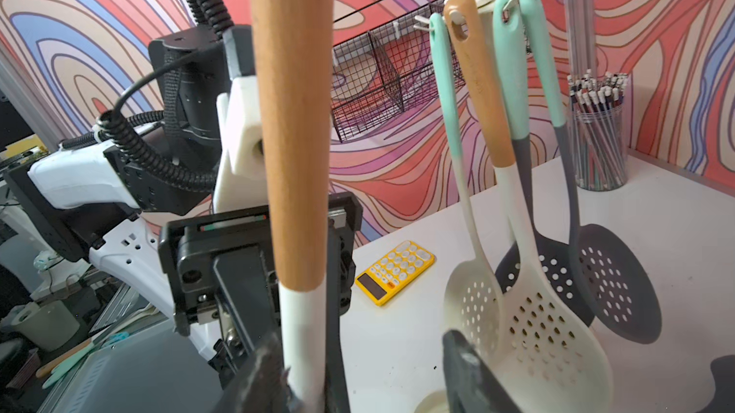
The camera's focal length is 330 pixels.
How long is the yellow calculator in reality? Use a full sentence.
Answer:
From one end to the other, the yellow calculator is roughly 138mm.
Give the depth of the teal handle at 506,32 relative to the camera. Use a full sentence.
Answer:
From where the picture was taken, the teal handle at 506,32 is about 222mm away.
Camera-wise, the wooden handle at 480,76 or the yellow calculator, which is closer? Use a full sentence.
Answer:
Comparing the wooden handle at 480,76 and the yellow calculator, the smaller distance from the camera belongs to the wooden handle.
